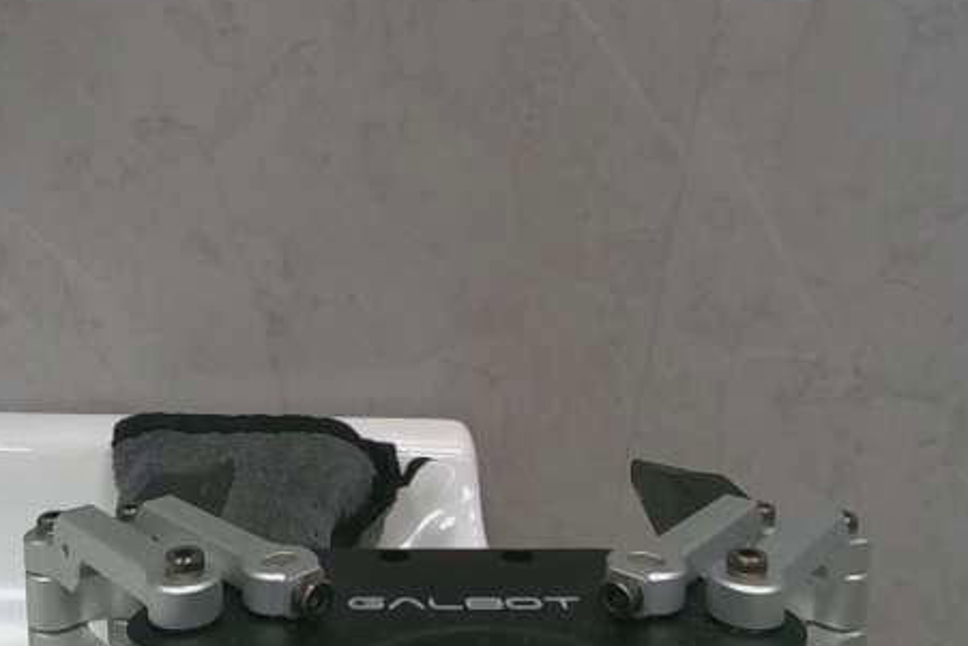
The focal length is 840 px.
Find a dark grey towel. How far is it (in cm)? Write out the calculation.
Position in the image: (290, 479)
Opposite edges: (116, 478), (401, 483)
Size in the image = sqrt((401 - 116)**2 + (483 - 478)**2) = 285 px
Real size ~ 9.4 cm
Depth = focal length * real size / size in the image = 840 * 9.4 / 285 = 27.7 cm
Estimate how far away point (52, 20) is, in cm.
26.9
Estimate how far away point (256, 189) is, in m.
0.30
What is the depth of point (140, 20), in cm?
27.4
